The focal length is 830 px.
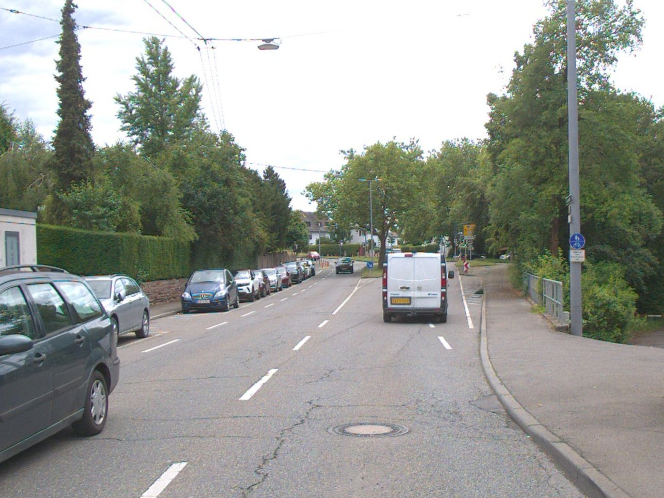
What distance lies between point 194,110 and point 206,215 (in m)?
19.1

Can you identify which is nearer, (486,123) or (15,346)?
(15,346)

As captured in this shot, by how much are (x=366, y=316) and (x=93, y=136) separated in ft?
52.2

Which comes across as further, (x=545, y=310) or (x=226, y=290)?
(x=226, y=290)

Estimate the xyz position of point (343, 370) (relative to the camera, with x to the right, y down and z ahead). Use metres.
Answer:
(0.17, 1.69, 12.18)

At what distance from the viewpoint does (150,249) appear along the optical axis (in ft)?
114

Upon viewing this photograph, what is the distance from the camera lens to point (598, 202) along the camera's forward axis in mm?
36042

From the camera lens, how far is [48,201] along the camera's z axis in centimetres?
3744

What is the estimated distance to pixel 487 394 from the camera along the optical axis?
1012 cm

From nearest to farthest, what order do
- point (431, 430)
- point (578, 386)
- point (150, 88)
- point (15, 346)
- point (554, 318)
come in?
1. point (15, 346)
2. point (431, 430)
3. point (578, 386)
4. point (554, 318)
5. point (150, 88)

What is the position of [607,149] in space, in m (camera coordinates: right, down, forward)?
(13.64, -4.70, 40.67)

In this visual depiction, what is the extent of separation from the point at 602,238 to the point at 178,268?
2222 centimetres

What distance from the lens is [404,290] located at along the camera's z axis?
2294 centimetres

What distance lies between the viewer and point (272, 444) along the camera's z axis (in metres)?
6.93

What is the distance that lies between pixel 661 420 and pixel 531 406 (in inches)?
62.6

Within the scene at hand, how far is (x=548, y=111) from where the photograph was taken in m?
40.9

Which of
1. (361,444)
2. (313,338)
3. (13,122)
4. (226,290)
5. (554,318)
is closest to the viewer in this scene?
(361,444)

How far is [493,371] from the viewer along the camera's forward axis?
11983mm

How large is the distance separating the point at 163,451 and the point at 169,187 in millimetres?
34407

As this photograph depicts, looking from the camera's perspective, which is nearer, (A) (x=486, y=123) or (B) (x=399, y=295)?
(B) (x=399, y=295)

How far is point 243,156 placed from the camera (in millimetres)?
57636

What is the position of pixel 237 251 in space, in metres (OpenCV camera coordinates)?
(-6.02, 0.16, 53.79)

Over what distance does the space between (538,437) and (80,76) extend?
102ft
